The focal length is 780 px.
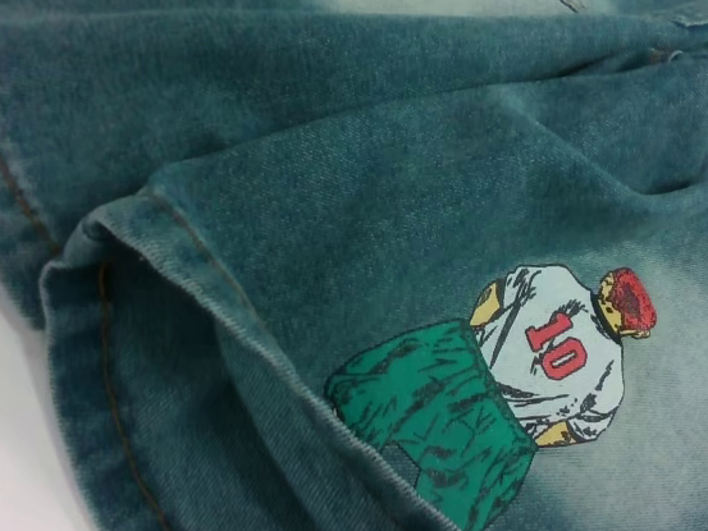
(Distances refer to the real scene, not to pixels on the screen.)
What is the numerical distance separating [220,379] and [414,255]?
2.72 inches

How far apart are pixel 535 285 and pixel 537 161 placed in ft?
0.147

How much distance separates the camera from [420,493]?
212 millimetres

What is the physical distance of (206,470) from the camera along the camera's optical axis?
18.4 centimetres

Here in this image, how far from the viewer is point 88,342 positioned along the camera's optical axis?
18.2 centimetres

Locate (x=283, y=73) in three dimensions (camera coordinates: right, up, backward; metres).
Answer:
(-0.020, 0.056, -0.227)

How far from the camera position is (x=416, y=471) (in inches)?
8.39

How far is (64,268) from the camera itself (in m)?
0.180

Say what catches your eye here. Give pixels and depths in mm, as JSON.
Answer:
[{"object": "player", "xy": [508, 384], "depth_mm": 242}, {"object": "hem", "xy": [100, 360], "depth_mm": 182}]

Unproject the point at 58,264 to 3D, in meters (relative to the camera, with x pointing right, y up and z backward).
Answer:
(-0.068, 0.000, -0.180)

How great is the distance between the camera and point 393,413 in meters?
0.214

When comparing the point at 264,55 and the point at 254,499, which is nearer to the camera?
the point at 254,499

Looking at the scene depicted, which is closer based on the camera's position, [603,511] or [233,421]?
[233,421]

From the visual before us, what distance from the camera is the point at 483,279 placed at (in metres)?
0.245

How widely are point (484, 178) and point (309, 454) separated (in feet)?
0.329

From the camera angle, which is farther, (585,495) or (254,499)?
(585,495)

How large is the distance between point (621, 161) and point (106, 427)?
0.606ft

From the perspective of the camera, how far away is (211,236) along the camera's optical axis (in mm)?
201
